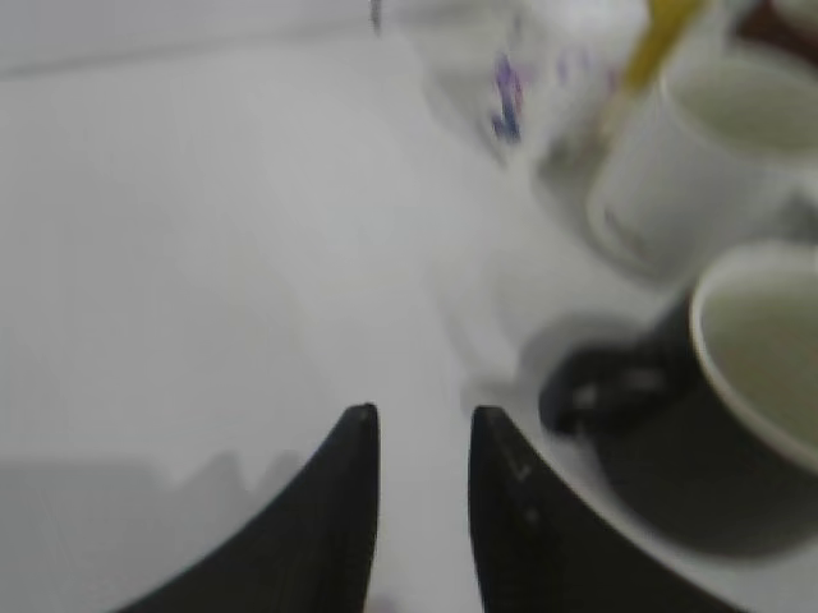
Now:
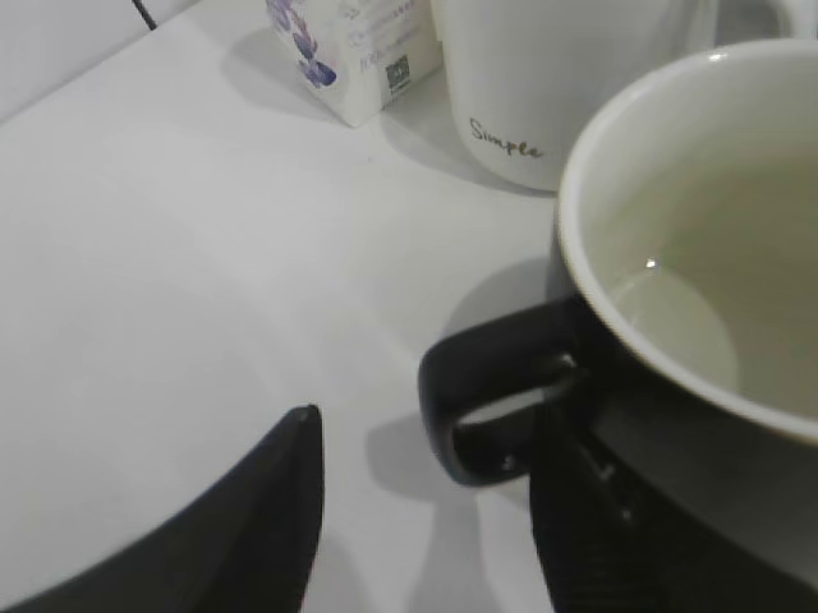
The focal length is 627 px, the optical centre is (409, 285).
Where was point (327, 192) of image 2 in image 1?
[480, 210]
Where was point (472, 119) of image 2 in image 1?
[606, 206]
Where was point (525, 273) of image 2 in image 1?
[603, 320]
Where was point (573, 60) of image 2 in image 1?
[696, 203]
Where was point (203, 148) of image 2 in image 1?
[396, 141]
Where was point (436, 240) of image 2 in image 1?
[548, 274]
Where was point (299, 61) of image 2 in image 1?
[494, 114]
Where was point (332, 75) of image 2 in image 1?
[517, 137]
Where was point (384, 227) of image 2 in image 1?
[514, 251]
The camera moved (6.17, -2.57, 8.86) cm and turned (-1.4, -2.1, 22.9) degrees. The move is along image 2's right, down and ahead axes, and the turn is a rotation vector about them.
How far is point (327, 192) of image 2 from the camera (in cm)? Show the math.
In image 1: (480, 210)
Lens distortion: small
Corrected for the turn = (480, 210) rotated by (1.4, 2.1, -22.9) degrees = (465, 168)
Parallax in x = 465 − 327 = 138 px
Pixels from centre = 465 − 409 = 56 px
Depth = (focal length × move right − pixels from centre × move ahead) ÷ parallax = (627 × 6.17 − 56 × 8.86) ÷ 138 = (3868.59 − 496.16) ÷ 138 = 3372.43 ÷ 138 = 24.4 cm
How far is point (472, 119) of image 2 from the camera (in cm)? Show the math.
In image 1: (606, 206)
Lens distortion: small
Corrected for the turn = (606, 206) rotated by (1.4, 2.1, -22.9) degrees = (582, 114)
Parallax in x = 582 − 472 = 110 px
Pixels from centre = 582 − 409 = 173 px
Depth = (focal length × move right − pixels from centre × move ahead) ÷ parallax = (627 × 6.17 − 173 × 8.86) ÷ 110 = (3868.59 − 1532.78) ÷ 110 = 2335.81 ÷ 110 = 21.2 cm
